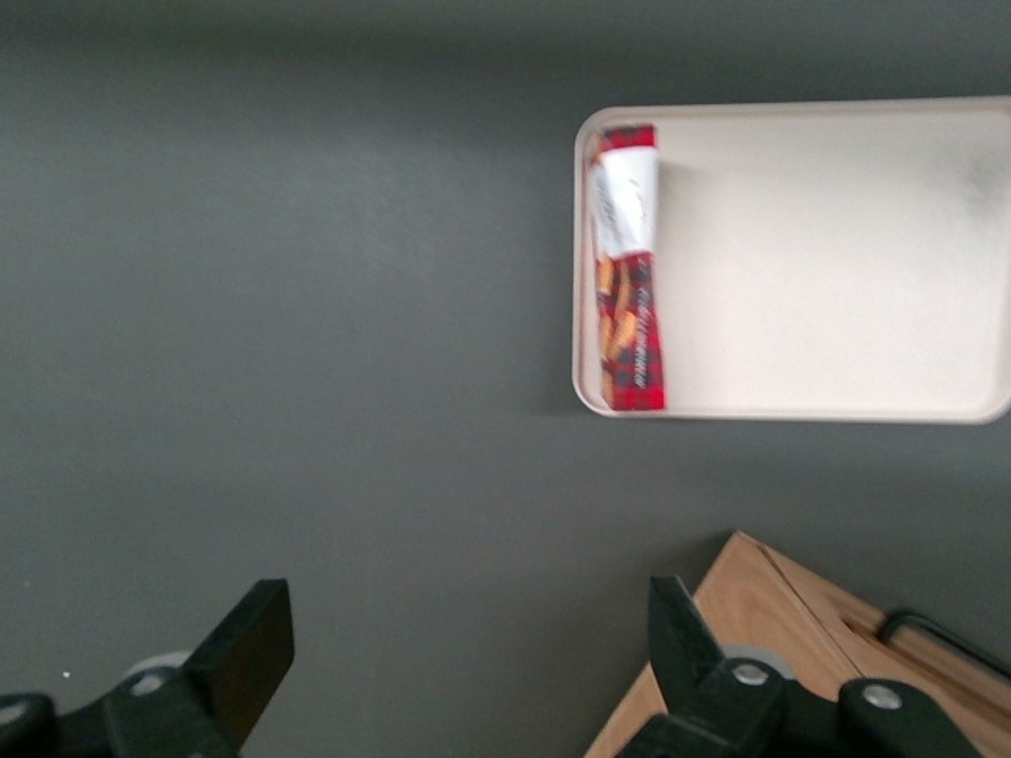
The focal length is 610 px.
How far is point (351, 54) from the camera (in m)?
0.54
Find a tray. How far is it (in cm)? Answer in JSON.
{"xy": [833, 272], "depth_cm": 52.5}
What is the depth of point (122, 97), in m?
0.57
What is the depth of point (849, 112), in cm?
50.7
